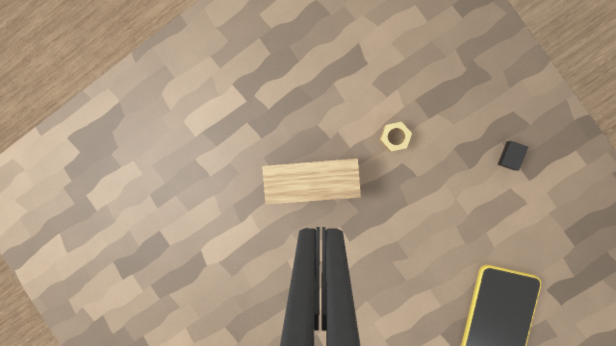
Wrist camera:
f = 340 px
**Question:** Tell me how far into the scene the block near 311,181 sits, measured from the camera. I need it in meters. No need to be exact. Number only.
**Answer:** 0.40

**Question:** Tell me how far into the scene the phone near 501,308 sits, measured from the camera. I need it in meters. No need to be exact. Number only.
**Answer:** 0.41

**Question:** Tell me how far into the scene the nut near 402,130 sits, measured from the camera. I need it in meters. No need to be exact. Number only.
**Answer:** 0.41

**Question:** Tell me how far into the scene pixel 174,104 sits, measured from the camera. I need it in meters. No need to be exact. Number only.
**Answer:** 0.45

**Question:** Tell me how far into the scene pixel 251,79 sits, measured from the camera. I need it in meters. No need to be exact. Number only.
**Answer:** 0.44

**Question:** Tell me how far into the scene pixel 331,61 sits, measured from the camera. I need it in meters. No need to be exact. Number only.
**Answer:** 0.43

